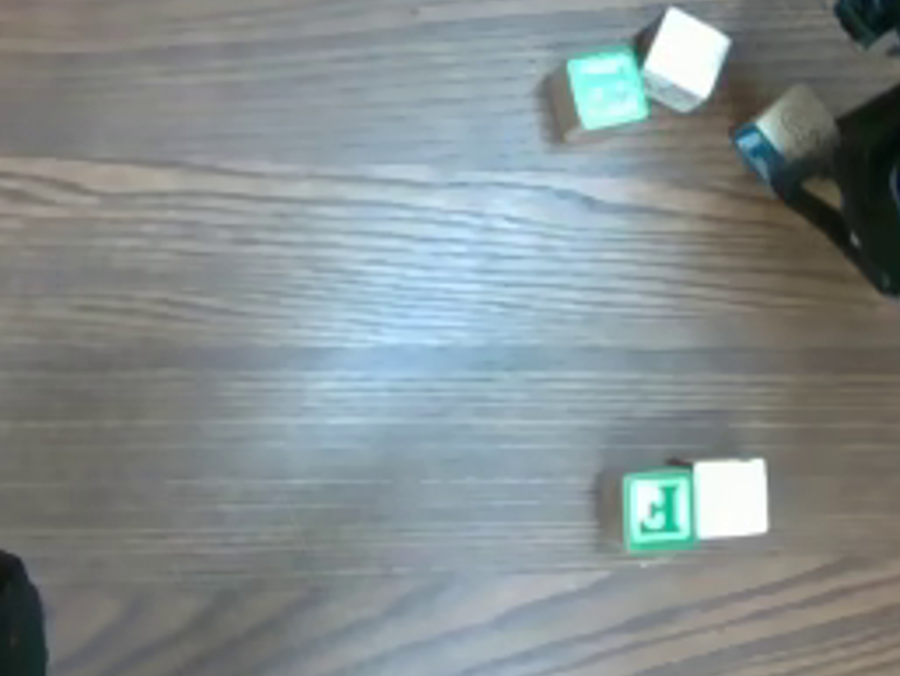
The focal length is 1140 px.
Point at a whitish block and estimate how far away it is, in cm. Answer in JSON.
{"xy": [681, 61], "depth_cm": 47.4}
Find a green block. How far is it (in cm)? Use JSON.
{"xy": [660, 492], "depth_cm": 44.5}
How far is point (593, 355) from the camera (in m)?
0.477
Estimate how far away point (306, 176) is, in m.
0.452
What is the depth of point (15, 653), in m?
0.090
